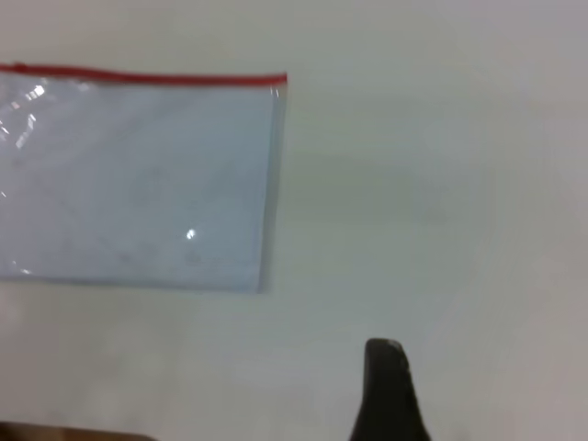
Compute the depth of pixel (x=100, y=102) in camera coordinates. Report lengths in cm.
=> It's about 60.4 centimeters away.
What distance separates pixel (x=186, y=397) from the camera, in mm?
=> It's roughly 482 millimeters from the lens.
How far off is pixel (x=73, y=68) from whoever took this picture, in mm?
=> Its depth is about 622 millimeters.
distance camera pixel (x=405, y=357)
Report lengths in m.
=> Somewhere near 0.481 meters.
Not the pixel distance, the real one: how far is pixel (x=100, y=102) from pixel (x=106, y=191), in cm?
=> 10.8 centimeters
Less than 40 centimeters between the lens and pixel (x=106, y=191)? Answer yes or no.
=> No
